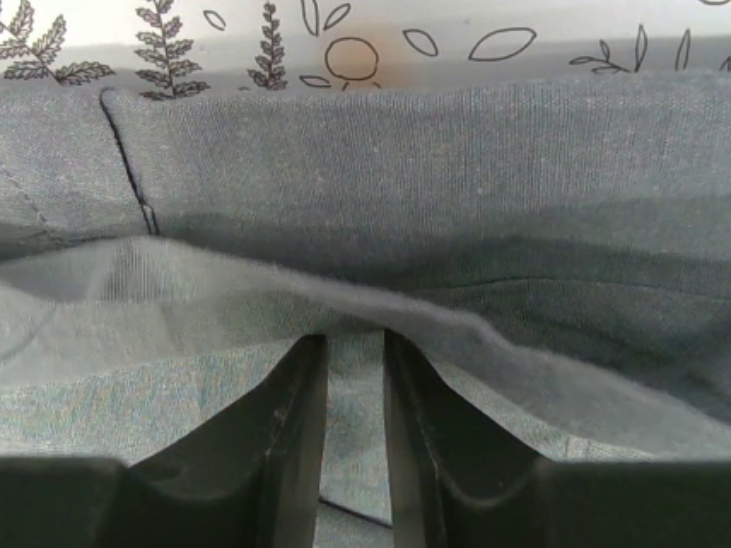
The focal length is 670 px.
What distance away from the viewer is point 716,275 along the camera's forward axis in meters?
0.125

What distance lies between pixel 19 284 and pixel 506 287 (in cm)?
10.2

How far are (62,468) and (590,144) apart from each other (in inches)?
3.83

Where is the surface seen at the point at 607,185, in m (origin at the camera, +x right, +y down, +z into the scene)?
(0.041, -0.015, 0.115)

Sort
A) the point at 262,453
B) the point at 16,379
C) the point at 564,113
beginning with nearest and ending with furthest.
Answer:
the point at 262,453, the point at 564,113, the point at 16,379

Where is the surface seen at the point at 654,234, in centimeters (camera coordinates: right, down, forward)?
(5.2, -0.7, 12.1)

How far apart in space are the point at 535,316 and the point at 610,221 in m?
0.026

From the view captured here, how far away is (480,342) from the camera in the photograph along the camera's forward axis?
0.445 ft

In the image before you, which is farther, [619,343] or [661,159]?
[619,343]

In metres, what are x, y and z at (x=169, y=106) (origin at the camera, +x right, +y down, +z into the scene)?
(-0.033, -0.028, 0.113)

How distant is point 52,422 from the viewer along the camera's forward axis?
17.1cm

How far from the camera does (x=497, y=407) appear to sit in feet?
0.496

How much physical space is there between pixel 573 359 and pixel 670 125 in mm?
53

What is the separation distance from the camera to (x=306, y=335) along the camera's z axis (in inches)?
5.53

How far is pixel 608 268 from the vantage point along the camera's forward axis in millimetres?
127

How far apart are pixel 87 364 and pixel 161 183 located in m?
0.055

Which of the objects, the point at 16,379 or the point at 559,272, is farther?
the point at 16,379

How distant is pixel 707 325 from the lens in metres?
0.133

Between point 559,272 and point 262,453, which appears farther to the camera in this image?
point 559,272

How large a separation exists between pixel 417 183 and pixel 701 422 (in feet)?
0.268

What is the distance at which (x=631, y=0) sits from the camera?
0.100 m

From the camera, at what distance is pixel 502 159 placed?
113 millimetres

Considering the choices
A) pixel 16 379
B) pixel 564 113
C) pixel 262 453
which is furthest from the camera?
pixel 16 379
